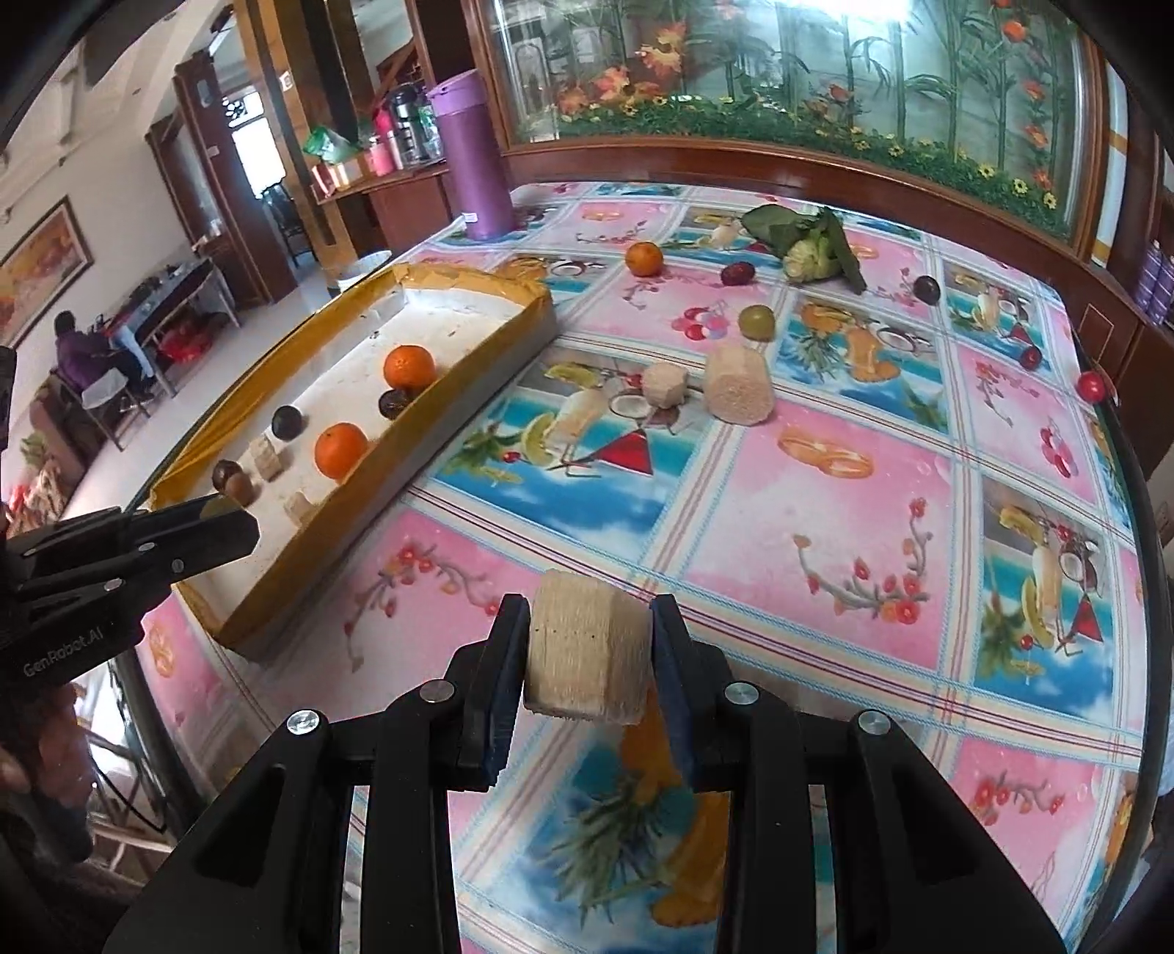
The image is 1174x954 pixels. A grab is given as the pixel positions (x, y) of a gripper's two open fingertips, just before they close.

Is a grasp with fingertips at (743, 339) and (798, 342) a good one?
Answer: No

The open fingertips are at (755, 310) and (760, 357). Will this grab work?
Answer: Yes

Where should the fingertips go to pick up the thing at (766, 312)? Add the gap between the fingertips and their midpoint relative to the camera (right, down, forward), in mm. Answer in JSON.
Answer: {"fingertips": [[727, 327], [781, 329]], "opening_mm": 38, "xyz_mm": [115, -109, 275]}

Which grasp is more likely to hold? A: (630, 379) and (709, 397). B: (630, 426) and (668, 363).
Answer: B

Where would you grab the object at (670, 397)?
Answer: [[651, 438], [686, 362]]

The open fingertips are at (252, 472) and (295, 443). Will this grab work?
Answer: Yes

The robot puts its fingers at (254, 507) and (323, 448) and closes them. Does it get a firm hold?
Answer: No

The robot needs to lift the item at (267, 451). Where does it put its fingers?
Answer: [[253, 477], [293, 451]]

